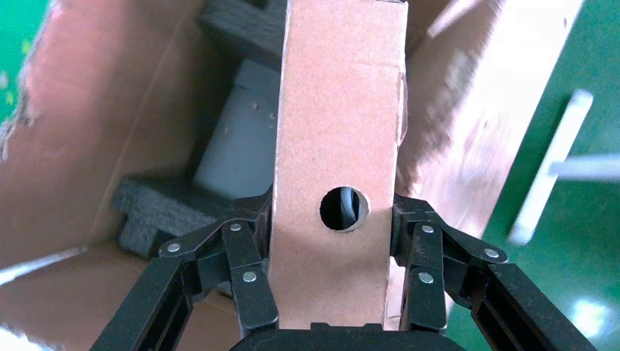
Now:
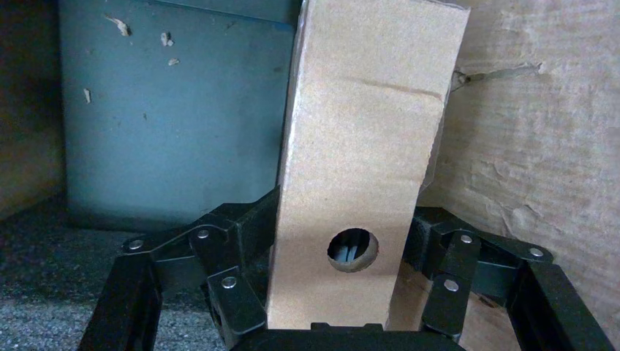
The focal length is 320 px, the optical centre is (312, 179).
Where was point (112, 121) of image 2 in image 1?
[231, 145]
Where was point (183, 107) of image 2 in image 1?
[266, 150]
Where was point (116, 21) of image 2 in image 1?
[254, 104]
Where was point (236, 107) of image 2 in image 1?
hidden
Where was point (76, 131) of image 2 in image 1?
[212, 144]
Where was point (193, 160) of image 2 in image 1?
[260, 178]
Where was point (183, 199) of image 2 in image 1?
[246, 196]
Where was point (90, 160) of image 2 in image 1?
[211, 160]
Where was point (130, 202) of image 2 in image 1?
[220, 188]
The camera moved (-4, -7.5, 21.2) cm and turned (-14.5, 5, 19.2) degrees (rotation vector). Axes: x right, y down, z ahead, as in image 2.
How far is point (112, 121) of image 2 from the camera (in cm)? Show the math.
In image 1: (231, 145)
Lens distortion: small
Without the rotation = (231, 145) rotated by (14.5, -5, -19.2) degrees = (175, 95)
Disparity in x = 175 − 112 = 63 px
Pixels from centre = 175 − 312 = -137 px
Depth = (focal length × move right − pixels from centre × move ahead) / disparity = (320 × (-4) − (-137) × 21.2) / 63 = (-1280 − (-2904.4)) / 63 = 1624.4 / 63 = 25.8 cm
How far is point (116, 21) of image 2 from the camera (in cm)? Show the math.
In image 1: (254, 104)
Lens distortion: small
Without the rotation = (254, 104) rotated by (14.5, -5, -19.2) degrees = (180, 42)
Disparity in x = 180 − 116 = 64 px
Pixels from centre = 180 − 312 = -132 px
Depth = (focal length × move right − pixels from centre × move ahead) / disparity = (320 × (-4) − (-132) × 21.2) / 64 = (-1280 − (-2798.4)) / 64 = 1518.4 / 64 = 23.7 cm
